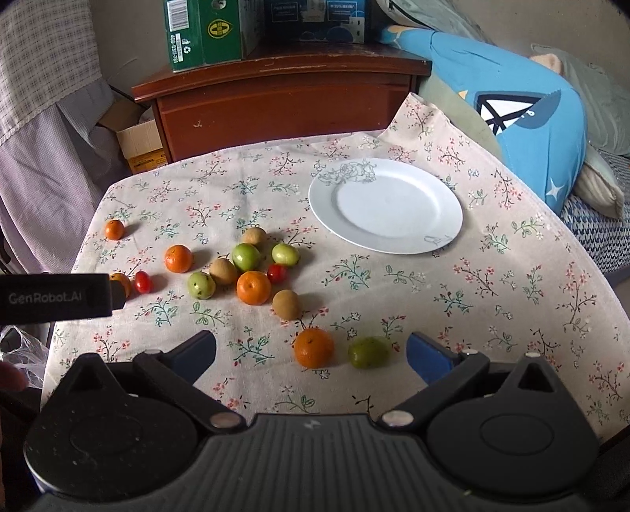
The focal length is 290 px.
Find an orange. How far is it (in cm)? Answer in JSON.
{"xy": [252, 285], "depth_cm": 26.7}
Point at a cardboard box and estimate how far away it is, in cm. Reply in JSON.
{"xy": [204, 30], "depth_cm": 30.0}
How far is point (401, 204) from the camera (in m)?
0.376
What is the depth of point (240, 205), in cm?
38.0
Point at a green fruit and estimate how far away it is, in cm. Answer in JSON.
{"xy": [368, 353], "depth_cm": 22.0}
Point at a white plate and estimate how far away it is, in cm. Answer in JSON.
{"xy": [381, 205], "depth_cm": 37.5}
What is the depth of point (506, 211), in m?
0.302
